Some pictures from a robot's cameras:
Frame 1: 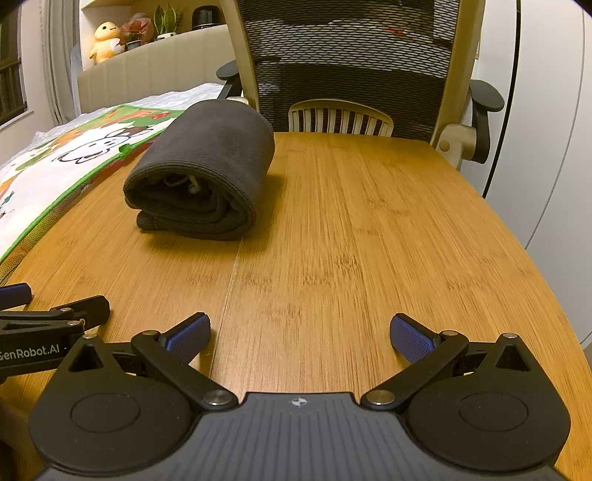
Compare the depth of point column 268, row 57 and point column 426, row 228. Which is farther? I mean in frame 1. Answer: point column 268, row 57
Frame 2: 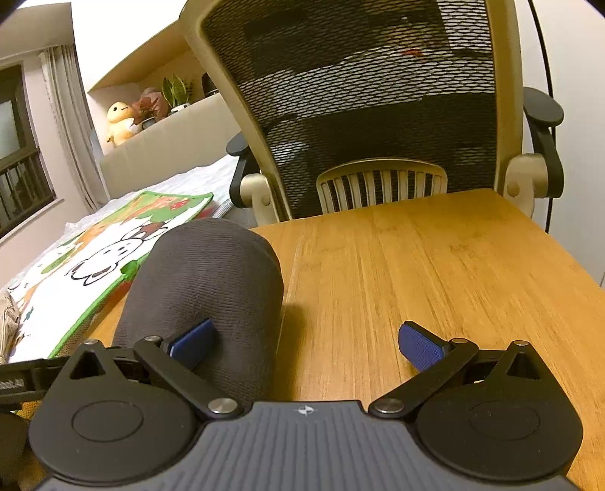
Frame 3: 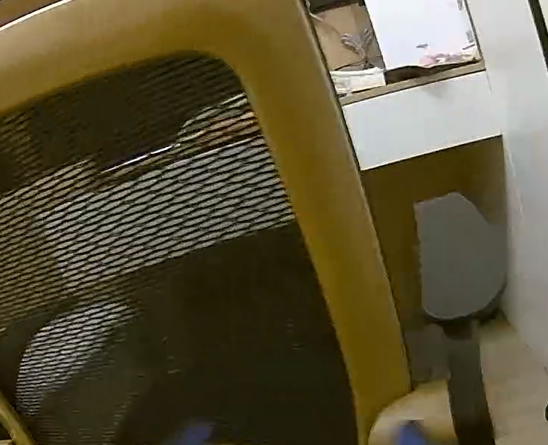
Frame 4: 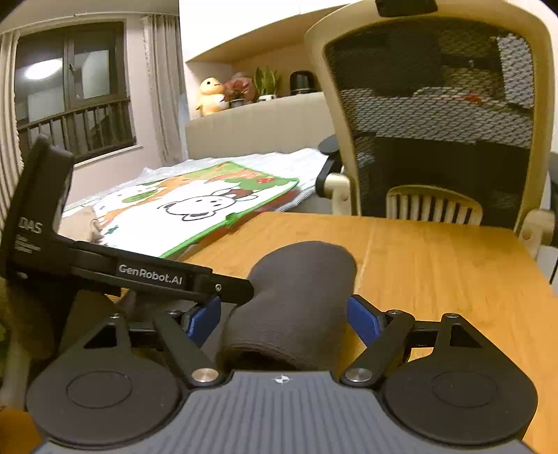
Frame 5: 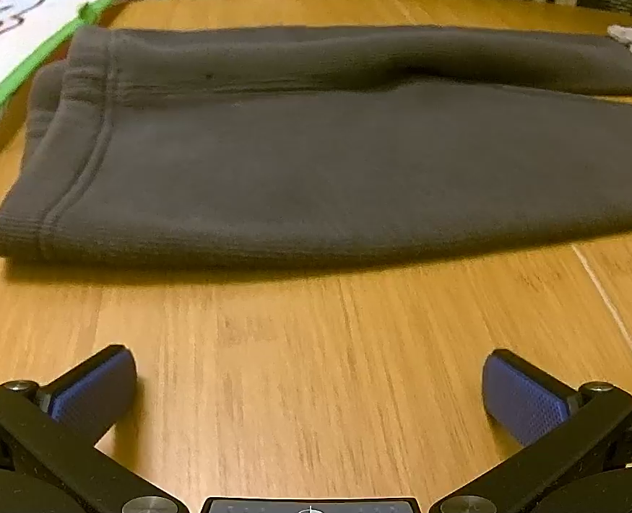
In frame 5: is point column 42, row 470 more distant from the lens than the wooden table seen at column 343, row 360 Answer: no
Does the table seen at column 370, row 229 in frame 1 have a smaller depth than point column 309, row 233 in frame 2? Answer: yes
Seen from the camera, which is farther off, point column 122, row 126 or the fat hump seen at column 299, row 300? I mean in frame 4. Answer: point column 122, row 126
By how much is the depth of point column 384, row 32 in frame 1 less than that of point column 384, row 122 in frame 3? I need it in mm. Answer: 845 millimetres
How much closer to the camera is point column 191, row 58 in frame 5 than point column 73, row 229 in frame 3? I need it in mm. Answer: 125 millimetres
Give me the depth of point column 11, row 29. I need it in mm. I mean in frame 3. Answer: about 274 millimetres
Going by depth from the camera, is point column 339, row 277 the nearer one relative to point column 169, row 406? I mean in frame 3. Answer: yes
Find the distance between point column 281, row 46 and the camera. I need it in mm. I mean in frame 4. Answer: about 1582 millimetres
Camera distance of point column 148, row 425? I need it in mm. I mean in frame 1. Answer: about 41 millimetres
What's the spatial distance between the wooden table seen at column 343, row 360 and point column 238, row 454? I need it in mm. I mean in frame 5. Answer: about 42 millimetres
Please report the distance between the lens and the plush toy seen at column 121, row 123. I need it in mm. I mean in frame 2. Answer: about 1420 millimetres
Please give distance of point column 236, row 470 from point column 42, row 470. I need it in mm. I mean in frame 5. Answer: about 69 millimetres
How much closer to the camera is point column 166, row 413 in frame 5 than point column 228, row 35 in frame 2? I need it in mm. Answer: 154 millimetres
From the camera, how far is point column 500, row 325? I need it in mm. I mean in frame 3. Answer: about 1462 millimetres
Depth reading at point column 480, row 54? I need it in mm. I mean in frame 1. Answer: about 797 millimetres
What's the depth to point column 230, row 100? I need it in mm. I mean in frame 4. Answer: about 1723 millimetres
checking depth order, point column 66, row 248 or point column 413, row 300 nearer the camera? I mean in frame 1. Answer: point column 413, row 300
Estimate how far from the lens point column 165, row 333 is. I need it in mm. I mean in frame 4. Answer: about 75 millimetres
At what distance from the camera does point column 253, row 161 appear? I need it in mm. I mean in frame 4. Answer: about 1230 millimetres
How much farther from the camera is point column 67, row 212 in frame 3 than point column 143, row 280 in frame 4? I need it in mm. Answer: 251 millimetres
